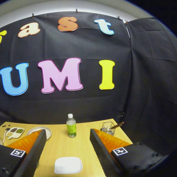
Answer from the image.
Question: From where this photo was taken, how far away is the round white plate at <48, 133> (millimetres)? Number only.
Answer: 565

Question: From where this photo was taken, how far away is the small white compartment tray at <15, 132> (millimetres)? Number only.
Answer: 480

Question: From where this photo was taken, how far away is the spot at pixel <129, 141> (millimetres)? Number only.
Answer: 463

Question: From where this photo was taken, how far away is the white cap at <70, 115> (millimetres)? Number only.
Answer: 522

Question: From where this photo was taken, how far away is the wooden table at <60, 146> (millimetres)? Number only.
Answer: 443

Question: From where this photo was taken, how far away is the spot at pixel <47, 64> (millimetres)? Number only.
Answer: 686

